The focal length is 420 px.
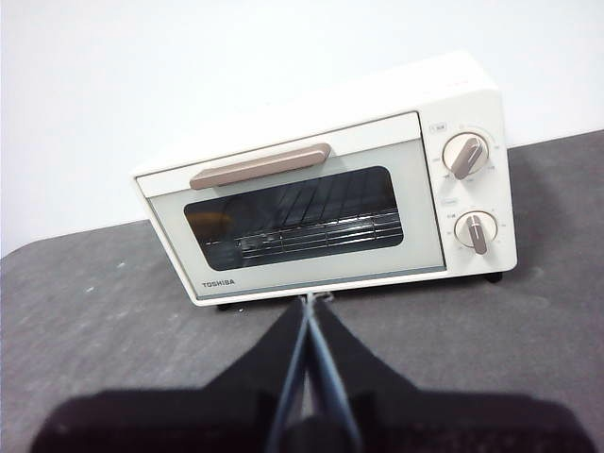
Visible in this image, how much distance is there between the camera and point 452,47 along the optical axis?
2.180 feet

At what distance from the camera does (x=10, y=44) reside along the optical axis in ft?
2.621

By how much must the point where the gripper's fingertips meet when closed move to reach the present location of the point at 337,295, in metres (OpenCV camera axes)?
(0.033, 0.057, 0.365)

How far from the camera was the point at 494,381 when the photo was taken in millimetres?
340

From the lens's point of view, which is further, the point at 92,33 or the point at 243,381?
the point at 92,33

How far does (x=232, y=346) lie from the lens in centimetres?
47.1

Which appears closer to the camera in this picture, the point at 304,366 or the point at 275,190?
the point at 304,366

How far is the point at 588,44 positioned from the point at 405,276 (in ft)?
1.589

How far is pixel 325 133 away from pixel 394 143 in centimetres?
6.2

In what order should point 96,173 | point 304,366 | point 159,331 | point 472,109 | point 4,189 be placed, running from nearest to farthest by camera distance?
point 304,366 < point 472,109 < point 159,331 < point 96,173 < point 4,189

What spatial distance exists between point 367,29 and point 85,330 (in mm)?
612

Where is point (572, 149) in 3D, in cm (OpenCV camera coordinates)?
(40.2, -11.6, 65.3)

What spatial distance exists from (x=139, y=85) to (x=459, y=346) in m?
0.713

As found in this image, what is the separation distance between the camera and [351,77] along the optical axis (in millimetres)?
717

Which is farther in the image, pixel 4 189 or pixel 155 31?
pixel 4 189

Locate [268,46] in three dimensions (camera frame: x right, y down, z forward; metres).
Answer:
(-0.069, -0.300, 0.716)

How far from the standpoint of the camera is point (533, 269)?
44.3 centimetres

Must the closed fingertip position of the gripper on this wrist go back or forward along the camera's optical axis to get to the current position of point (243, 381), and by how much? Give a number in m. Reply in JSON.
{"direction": "back", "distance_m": 0.052}

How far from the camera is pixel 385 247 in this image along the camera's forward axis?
1.425 ft

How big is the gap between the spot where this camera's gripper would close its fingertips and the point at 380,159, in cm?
27.4

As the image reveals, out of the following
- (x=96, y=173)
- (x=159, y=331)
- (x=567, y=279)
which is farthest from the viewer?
(x=96, y=173)

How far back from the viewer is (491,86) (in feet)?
1.108

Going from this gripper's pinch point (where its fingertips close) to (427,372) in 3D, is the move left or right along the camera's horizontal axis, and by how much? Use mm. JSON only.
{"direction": "right", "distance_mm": 102}

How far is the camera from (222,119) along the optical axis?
2.618 feet

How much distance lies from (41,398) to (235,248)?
0.284 m

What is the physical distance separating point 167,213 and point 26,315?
40.8 centimetres

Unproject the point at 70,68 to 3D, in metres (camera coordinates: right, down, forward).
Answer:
(-0.448, -0.294, 0.801)
